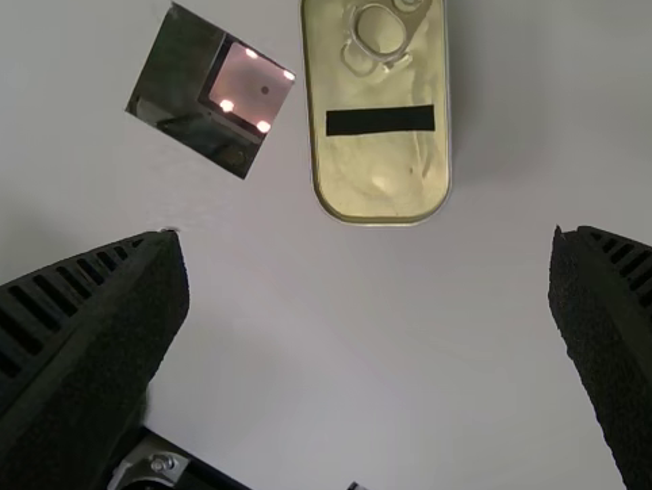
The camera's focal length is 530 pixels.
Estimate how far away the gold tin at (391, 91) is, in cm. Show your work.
True size: about 5.3 cm
Edge pixels: (308, 97), (448, 87)
Size in the image = sqrt((448 - 308)^2 + (97 - 87)^2) = 140 px
Depth = focal length * true size / size in the image = 530 * 5.3 / 140 = 20.1 cm
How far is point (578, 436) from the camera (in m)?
0.271
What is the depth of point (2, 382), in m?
0.068
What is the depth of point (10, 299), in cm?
8.3
